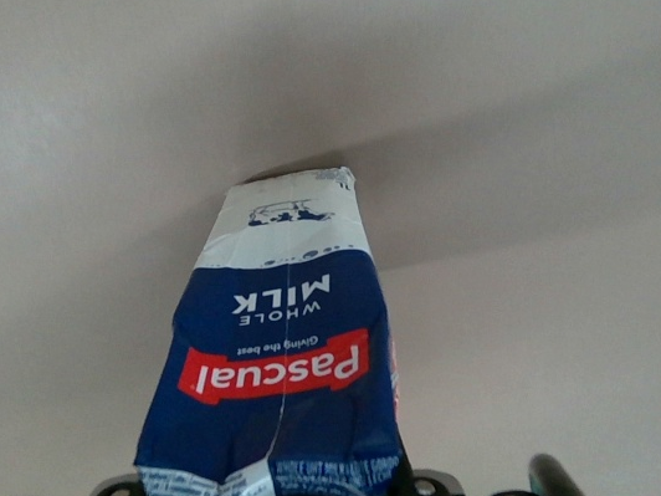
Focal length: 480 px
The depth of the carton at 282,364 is 12.6 cm.
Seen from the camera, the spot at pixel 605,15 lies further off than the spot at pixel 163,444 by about 13.0 cm.
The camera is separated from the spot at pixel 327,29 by 24.7 cm.
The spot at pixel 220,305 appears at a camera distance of 15.0 cm.
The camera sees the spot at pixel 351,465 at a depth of 10.0 cm.
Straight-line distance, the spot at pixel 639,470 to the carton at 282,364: 39.5 cm.
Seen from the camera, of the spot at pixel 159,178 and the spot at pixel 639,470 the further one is the spot at pixel 639,470.
